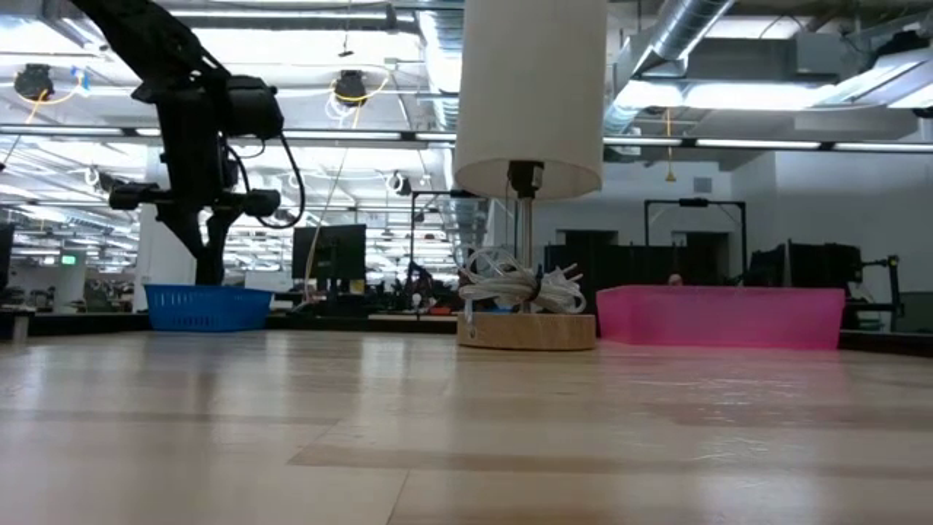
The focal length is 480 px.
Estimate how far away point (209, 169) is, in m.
0.56
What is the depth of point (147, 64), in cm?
50.8
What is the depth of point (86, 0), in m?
0.47
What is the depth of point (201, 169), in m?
0.55
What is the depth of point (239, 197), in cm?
56.6
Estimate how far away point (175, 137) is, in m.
0.53
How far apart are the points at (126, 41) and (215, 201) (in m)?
0.18
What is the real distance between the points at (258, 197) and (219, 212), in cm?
5.7
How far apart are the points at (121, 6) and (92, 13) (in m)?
0.03
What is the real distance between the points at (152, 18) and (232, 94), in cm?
10.1
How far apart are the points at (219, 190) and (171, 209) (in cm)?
5.9
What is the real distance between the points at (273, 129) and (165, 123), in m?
0.12
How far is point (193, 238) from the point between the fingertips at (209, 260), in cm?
3.8
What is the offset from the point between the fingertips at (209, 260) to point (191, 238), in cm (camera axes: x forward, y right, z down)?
-2.9, -0.6, -2.7
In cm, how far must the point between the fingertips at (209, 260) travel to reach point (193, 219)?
5.7
